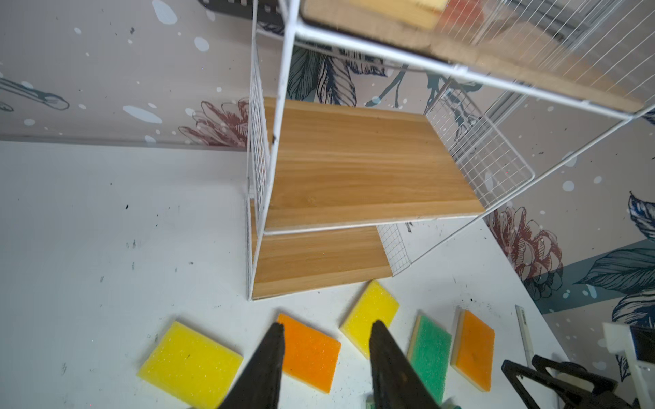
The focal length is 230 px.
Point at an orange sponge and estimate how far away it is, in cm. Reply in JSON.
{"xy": [312, 350], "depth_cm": 37.6}
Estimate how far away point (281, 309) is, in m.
0.41
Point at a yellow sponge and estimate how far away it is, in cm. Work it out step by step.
Pixel: (376, 305)
Edge pixels: (353, 344), (388, 292)
Size in pixels = √((388 - 353)² + (344 - 292)²) = 63 px
True size ≈ 11.4 cm
Depth = focal length × true size / size in pixels = 230 × 11.4 / 63 = 41.6 cm
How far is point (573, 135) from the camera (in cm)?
55.6
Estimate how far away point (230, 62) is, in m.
0.45
